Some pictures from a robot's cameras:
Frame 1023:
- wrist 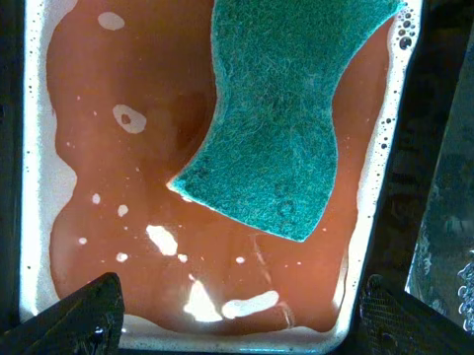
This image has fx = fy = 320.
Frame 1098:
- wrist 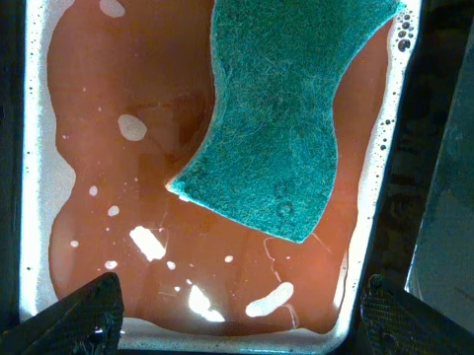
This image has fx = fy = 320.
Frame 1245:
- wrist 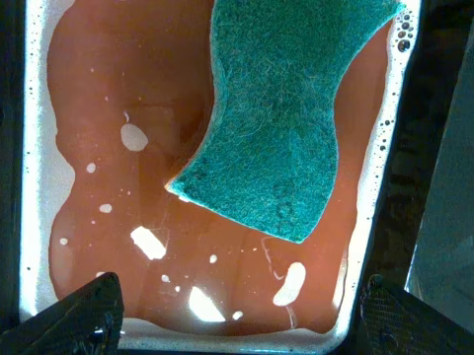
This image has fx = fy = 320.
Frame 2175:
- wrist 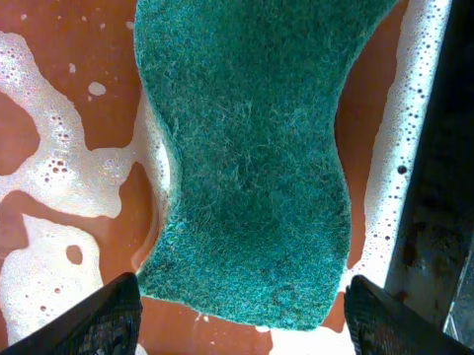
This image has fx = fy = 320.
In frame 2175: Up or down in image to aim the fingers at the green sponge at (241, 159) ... up
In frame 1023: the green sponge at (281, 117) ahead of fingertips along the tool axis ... 5.9 cm
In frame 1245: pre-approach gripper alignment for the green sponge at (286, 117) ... 1.8 cm right, 3.7 cm up
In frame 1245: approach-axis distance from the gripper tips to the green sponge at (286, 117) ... 5.7 cm
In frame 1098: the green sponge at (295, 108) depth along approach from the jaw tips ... 5.7 cm
